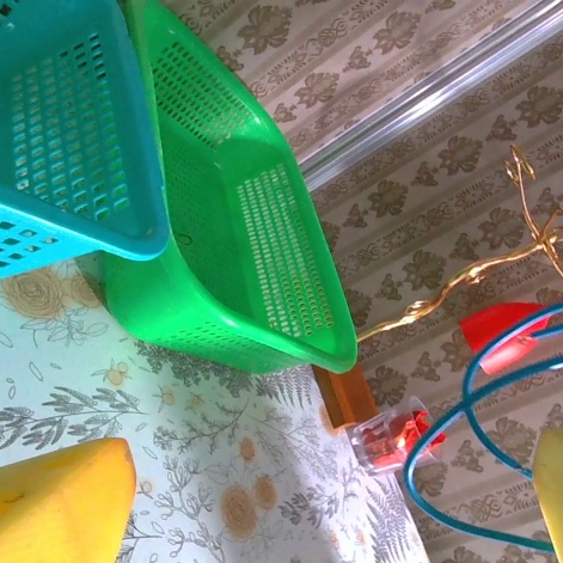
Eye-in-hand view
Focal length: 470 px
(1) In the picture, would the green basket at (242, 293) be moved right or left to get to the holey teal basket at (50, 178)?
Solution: left
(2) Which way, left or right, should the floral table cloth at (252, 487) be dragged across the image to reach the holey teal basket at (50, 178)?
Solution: left
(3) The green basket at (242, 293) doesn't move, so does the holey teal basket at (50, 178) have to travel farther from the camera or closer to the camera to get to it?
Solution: farther
